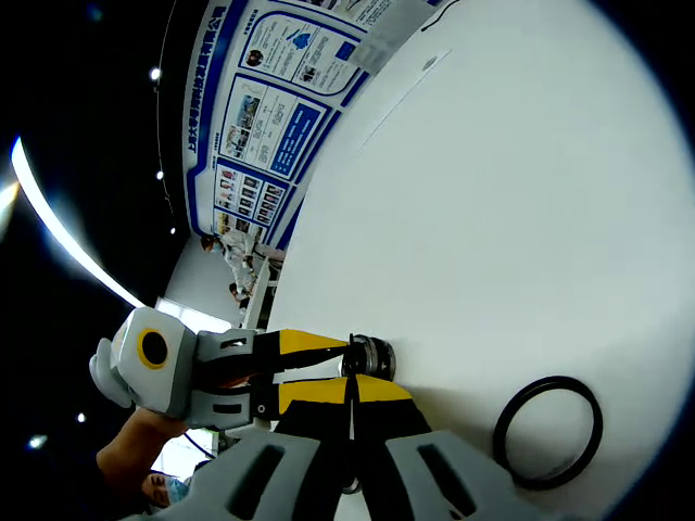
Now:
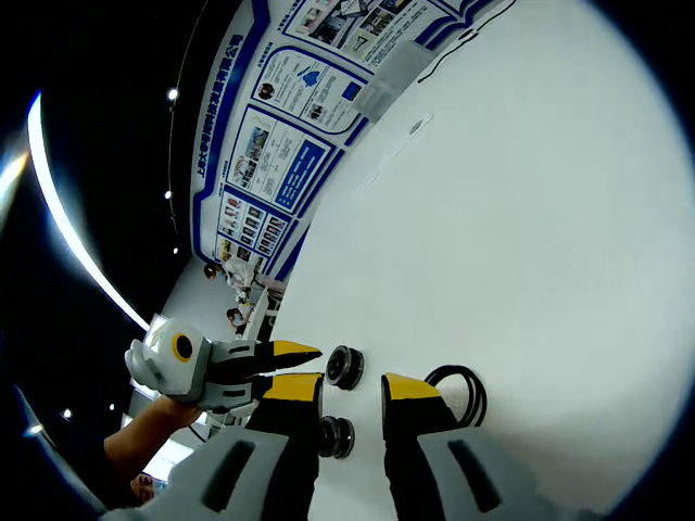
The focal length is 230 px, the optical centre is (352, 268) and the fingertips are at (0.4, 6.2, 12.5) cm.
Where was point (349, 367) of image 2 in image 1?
[377, 365]
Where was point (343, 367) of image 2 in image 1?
[367, 367]
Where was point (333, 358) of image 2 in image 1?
[349, 356]
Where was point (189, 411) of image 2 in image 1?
[177, 425]
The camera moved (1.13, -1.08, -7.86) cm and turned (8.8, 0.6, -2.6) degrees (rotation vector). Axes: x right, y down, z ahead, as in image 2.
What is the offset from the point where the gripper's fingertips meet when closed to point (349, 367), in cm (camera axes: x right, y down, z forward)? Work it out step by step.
In image 1: (377, 365)
Lens distortion: small
Corrected for the turn = (377, 365) rotated by (-8.8, -0.6, 2.6) degrees = (371, 411)
Parallax in y = 411 − 367 = 44 px
Pixels from centre = 411 − 268 = 143 px
Depth = (focal length × move down − pixels from centre × move ahead) / parallax = (230 × (-1.08) − 143 × (-7.86)) / 44 = (-248.4 − (-1123.98)) / 44 = 875.58 / 44 = 19.9 cm
Right of the camera ≈ -0.2 cm
Down from the camera ≈ 9.1 cm
From the fingertips = (right, down, depth) − fingertips = (-0.2, 9.1, 19.9) − (0.4, 6.2, 12.5) = (-0.6, 2.9, 7.4) cm
Between the fingers? no
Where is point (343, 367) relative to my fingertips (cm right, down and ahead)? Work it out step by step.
In image 1: (367, 367)
Lens distortion: small
Corrected for the turn = (367, 367) rotated by (-8.8, -0.6, 2.6) degrees = (360, 413)
Parallax in y = 413 − 367 = 46 px
Pixels from centre = 413 − 268 = 145 px
Depth = (focal length × move down − pixels from centre × move ahead) / parallax = (230 × (-1.08) − 145 × (-7.86)) / 46 = (-248.4 − (-1139.7)) / 46 = 891.3 / 46 = 19.4 cm
Right of the camera ≈ -0.8 cm
Down from the camera ≈ 8.9 cm
From the fingertips = (right, down, depth) − fingertips = (-0.8, 8.9, 19.4) − (0.4, 6.2, 12.5) = (-1.2, 2.7, 6.9) cm
Between the fingers? no
